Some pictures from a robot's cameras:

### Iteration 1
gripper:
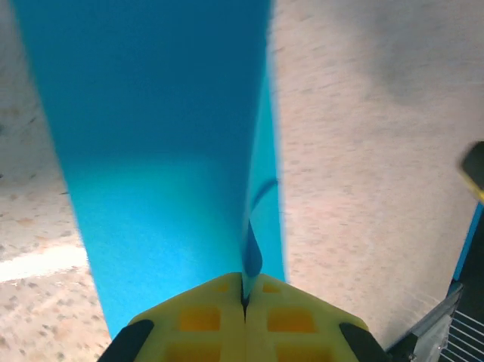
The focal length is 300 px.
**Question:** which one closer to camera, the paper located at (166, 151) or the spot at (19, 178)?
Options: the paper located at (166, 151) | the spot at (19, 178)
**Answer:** the spot at (19, 178)

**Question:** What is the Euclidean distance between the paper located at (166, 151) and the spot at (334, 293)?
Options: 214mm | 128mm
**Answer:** 214mm

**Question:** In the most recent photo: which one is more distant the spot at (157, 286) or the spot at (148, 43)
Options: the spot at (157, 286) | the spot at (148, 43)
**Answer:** the spot at (157, 286)


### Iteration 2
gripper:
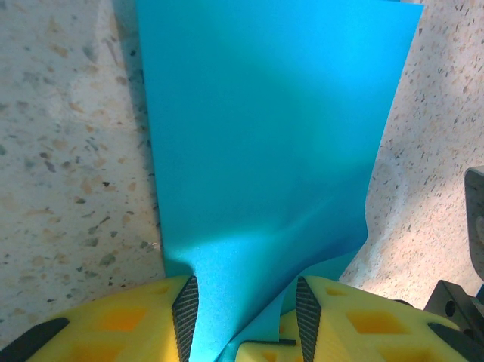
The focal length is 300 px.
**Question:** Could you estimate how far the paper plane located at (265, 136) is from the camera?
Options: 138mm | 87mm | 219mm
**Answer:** 87mm

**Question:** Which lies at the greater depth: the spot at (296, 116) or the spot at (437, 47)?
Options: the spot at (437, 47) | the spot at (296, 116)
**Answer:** the spot at (437, 47)

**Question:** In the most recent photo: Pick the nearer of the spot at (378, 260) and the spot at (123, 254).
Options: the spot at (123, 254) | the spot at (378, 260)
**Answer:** the spot at (123, 254)

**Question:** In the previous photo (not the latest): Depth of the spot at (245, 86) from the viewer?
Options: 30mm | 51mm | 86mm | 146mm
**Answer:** 146mm

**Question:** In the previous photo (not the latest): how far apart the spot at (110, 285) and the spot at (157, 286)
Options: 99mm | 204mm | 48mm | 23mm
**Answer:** 23mm

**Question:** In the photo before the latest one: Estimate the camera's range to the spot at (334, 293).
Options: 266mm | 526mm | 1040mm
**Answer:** 266mm

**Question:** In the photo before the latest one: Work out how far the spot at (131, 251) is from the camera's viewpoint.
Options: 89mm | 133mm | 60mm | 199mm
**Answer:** 133mm

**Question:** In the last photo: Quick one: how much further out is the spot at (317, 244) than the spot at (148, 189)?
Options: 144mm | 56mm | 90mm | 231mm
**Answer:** 56mm

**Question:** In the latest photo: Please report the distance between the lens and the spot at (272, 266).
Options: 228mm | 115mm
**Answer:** 115mm

